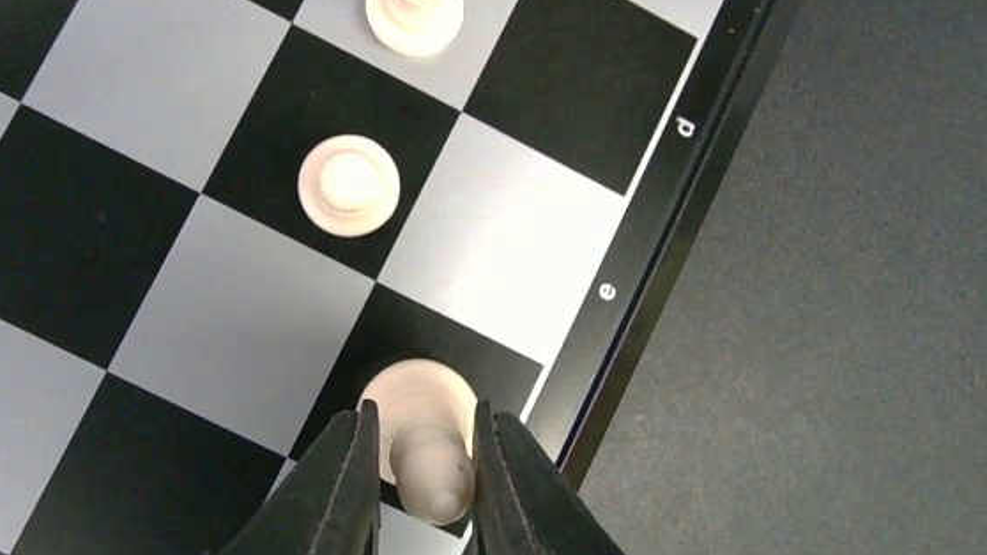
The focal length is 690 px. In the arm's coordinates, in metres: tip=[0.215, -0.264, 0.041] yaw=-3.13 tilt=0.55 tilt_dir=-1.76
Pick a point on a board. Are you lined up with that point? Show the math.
Board: at (69, 46)
Going straight down, the gripper lands at: (427, 448)
Error right in the picture ≈ -0.056 m
Error up in the picture ≈ 0.060 m
Picture right, in the arm's axes = (cos(yaw), sin(yaw)) = (cos(-3.13), sin(-3.13)) = (-1.000, -0.012)
Picture up, in the arm's axes = (-sin(yaw), cos(yaw)) = (0.012, -1.000)
Move = error right × picture right + error up × picture up = -0.056 × (-1.000, -0.012) + 0.060 × (0.012, -1.000) = (0.057, -0.059) m
Target = tip + move = (0.215, -0.264) + (0.057, -0.059) = (0.272, -0.323) m
Distance to move = √(0.057² + (-0.059)²) = 0.082 m
Lined up (within 0.02 m)? 0.082 ≥ 0.02, so no
